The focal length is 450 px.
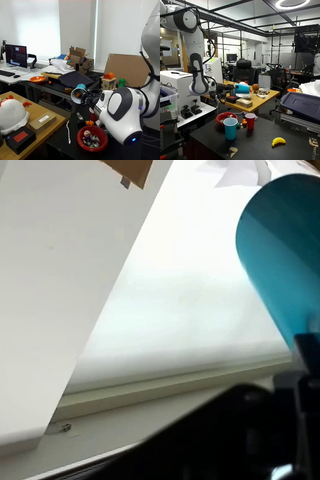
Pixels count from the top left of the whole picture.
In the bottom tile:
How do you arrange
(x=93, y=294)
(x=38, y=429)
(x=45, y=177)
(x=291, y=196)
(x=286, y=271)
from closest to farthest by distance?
1. (x=286, y=271)
2. (x=291, y=196)
3. (x=45, y=177)
4. (x=93, y=294)
5. (x=38, y=429)

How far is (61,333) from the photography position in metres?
1.759

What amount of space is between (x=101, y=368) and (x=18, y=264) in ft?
3.186

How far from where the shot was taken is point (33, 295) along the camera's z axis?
5.200 ft

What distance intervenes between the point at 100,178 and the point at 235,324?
1606 millimetres

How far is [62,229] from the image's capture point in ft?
4.891

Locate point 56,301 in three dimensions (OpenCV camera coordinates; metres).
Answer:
(-0.353, -0.067, 1.653)

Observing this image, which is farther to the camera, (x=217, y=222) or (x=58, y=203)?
(x=217, y=222)

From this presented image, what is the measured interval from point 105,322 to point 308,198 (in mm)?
1975

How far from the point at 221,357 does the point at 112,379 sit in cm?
84.7

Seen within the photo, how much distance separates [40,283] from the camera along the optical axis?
5.159 feet

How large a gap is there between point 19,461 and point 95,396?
49.5 centimetres

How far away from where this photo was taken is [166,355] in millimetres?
2598

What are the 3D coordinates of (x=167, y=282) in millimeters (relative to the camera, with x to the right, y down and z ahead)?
(43, -186, 2215)

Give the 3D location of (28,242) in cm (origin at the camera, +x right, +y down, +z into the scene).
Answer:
(-39.4, -23.8, 145.3)

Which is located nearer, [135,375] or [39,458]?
[39,458]

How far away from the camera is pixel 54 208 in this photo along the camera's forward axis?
1.431 metres

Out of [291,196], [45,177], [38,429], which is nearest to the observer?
[291,196]

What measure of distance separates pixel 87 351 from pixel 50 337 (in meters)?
0.470

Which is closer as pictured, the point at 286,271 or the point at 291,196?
the point at 286,271

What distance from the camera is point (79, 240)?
1548 millimetres

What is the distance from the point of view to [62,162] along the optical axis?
1356mm

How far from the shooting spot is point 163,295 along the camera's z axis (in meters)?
2.257
